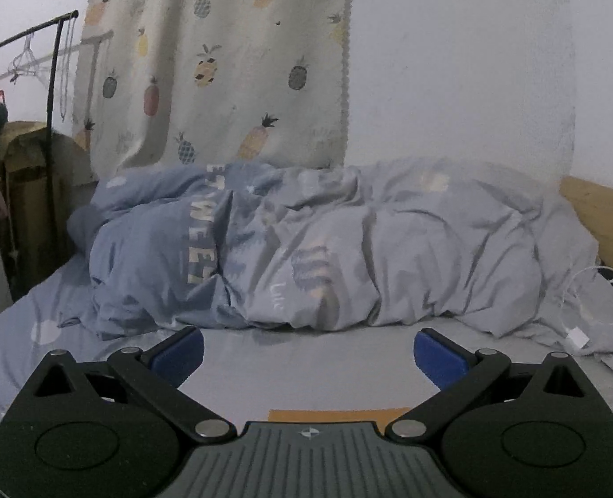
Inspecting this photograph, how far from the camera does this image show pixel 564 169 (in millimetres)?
1102

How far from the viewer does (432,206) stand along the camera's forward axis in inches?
32.45

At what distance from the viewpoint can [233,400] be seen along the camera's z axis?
1.535 ft

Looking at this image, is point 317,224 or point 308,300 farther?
point 317,224

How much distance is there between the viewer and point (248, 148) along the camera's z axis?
1.11 metres

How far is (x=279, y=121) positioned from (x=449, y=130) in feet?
2.02

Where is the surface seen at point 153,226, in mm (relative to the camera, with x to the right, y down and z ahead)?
(-331, -50, 662)

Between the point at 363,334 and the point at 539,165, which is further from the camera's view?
the point at 539,165

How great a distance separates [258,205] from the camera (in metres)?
0.85

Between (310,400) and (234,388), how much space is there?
12.4 centimetres

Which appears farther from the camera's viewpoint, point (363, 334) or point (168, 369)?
point (363, 334)

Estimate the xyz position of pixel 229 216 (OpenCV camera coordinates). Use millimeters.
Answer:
(-182, -78, 776)

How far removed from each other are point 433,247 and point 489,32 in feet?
3.17

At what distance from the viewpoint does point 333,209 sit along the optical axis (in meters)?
0.88

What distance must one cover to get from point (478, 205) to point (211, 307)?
0.72 m

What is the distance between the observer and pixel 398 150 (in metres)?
1.11

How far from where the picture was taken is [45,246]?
980 mm

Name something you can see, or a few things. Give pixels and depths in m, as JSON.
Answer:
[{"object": "pineapple-print curtain", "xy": [214, 61], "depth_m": 1.006}, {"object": "crumpled grey-blue duvet", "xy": [325, 252], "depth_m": 0.694}, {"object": "bed", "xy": [303, 376], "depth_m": 0.541}, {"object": "clothes rack", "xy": [53, 83], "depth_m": 0.845}]
